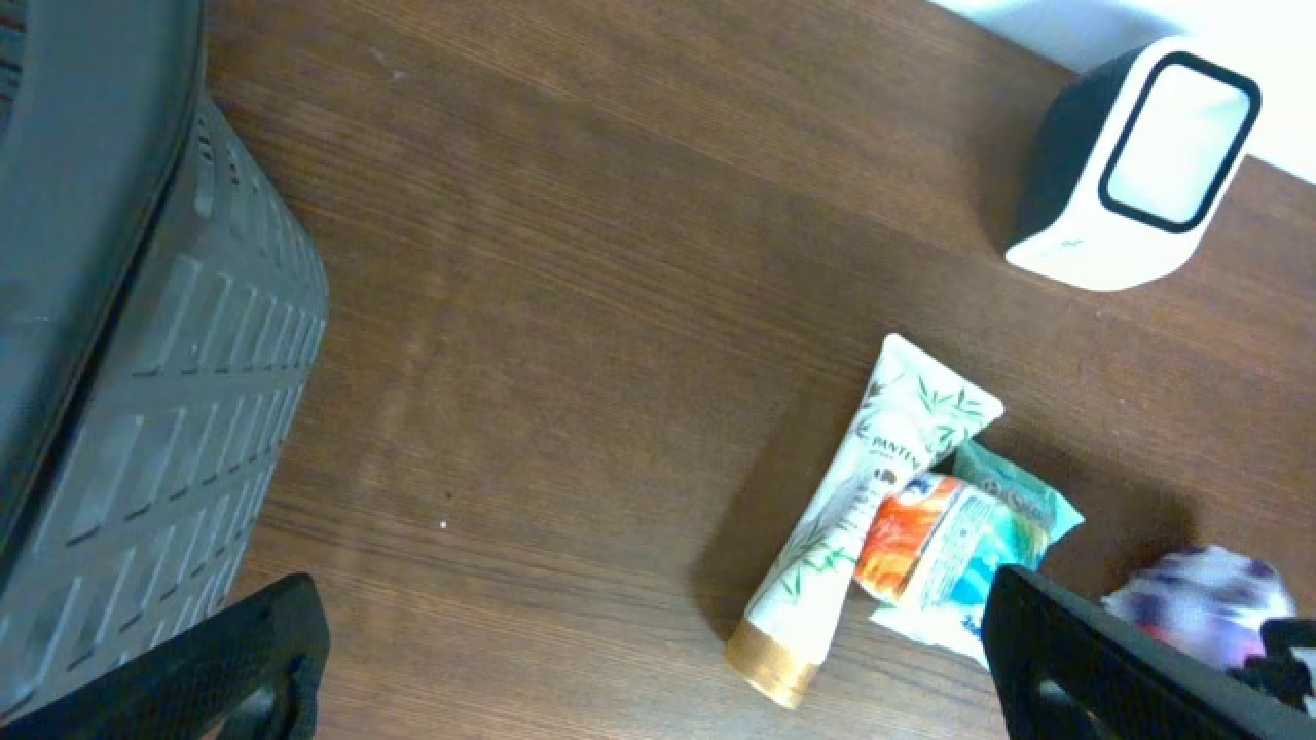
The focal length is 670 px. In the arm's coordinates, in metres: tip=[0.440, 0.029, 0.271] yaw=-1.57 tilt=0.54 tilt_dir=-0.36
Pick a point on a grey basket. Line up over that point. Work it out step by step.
Grey basket: at (149, 502)
Going straight down, the gripper lands at: (554, 454)
Error right in the picture ≈ -0.111 m
Error up in the picture ≈ 0.002 m
Picture right, in the arm's axes = (cos(yaw), sin(yaw)) = (cos(-1.57), sin(-1.57)) = (0.001, -1.000)
Picture up, in the arm's axes = (-sin(yaw), cos(yaw)) = (1.000, 0.001)
Move = error right · picture right + error up · picture up = -0.111 · (0.001, -1.000) + 0.002 · (1.000, 0.001) = (0.002, 0.111) m
New position = tip + move = (0.440, 0.029) + (0.002, 0.111) = (0.442, 0.140) m
Length of the move = √(0.002² + 0.111²) = 0.111 m
Lined up before the move (within 0.02 m)? 0.111 ≥ 0.02, so no
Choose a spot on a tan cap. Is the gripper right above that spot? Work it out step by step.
Tan cap: at (770, 667)
Going straight down, the gripper lands at: (554, 454)
Error right in the picture ≈ 0.113 m
Error up in the picture ≈ -0.111 m
Picture right, in the arm's axes = (cos(yaw), sin(yaw)) = (cos(-1.57), sin(-1.57)) = (0.001, -1.000)
Picture up, in the arm's axes = (-sin(yaw), cos(yaw)) = (1.000, 0.001)
Move = error right · picture right + error up · picture up = 0.113 · (0.001, -1.000) + (-0.111) · (1.000, 0.001) = (-0.111, -0.113) m
New position = tip + move = (0.440, 0.029) + (-0.111, -0.113) = (0.329, -0.084) m
Length of the move = √((-0.111)² + (-0.113)²) = 0.158 m
Lined up (within 0.02 m)? 0.158 ≥ 0.02, so no
